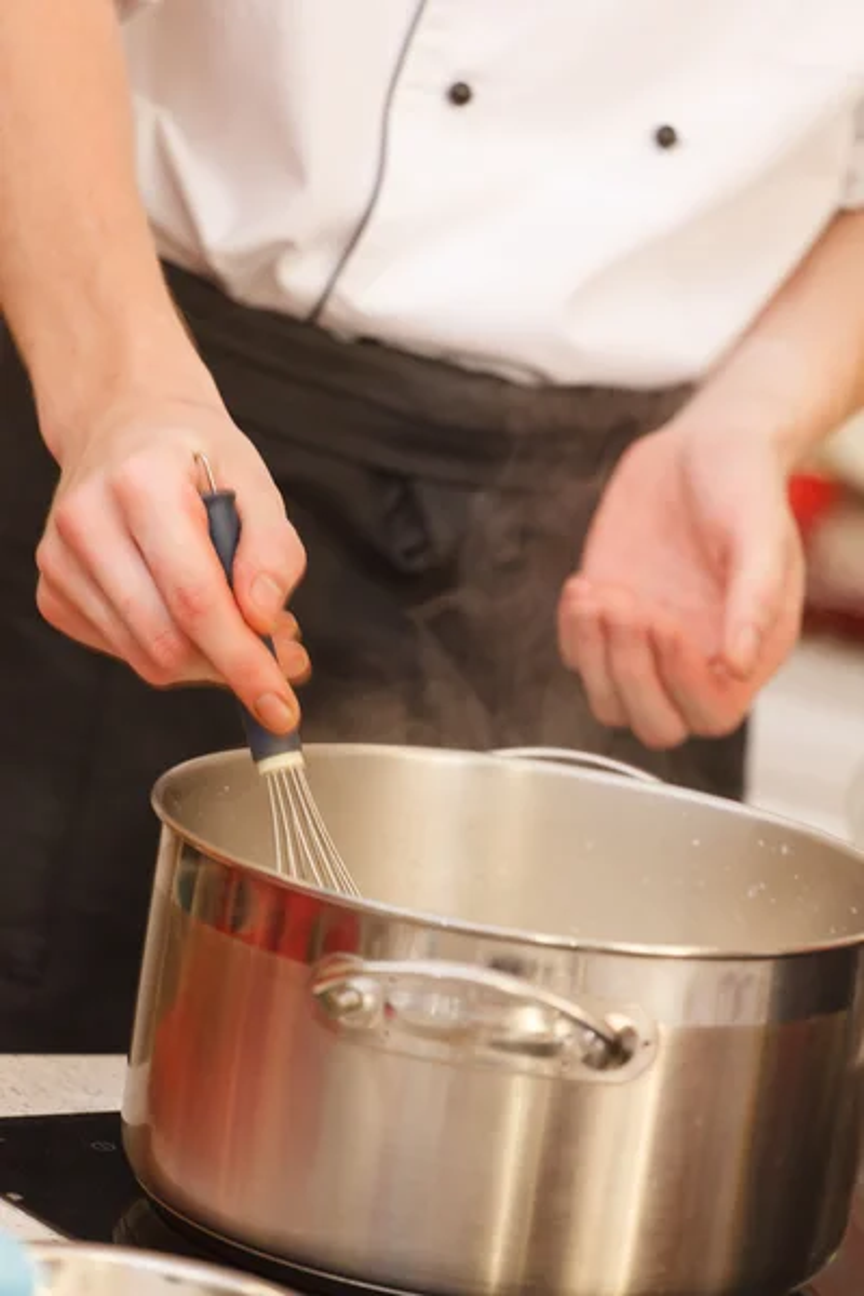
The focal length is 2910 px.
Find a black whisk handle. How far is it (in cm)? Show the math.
Location: (225, 556)
Endpoints: (217, 491), (273, 759)
Span in pixels = sqrt((273 - 217)^2 + (759 - 491)^2) = 274 px
Real span: about 10.8 cm
Depth = focal length * real span / span in pixels = 2910 * 10.8 / 274 = 114.7 cm
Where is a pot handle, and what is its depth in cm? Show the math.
Location: (476, 1016)
Endpoints: (312, 977), (653, 1046)
Span in pixels = sqrt((653 - 312)^2 + (1046 - 977)^2) = 348 px
Real span: about 12.2 cm
Depth = focal length * real span / span in pixels = 2910 * 12.2 / 348 = 102.0 cm
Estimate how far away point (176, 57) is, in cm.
150.5
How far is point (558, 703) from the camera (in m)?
1.643
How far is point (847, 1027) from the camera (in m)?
1.094
